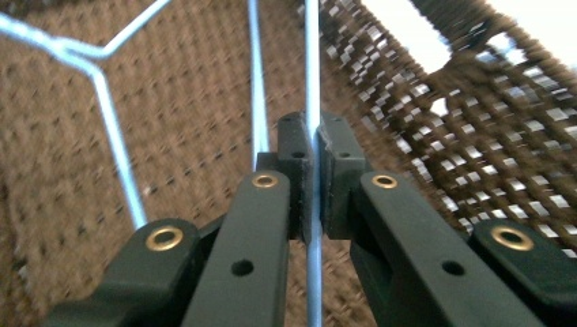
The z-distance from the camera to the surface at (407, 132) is 0.212 m.
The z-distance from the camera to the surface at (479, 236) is 0.062 m.
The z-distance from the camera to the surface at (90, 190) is 0.177 m.
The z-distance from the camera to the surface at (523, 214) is 0.166 m.
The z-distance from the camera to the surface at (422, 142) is 0.204 m.
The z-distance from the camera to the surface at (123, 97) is 0.204 m.
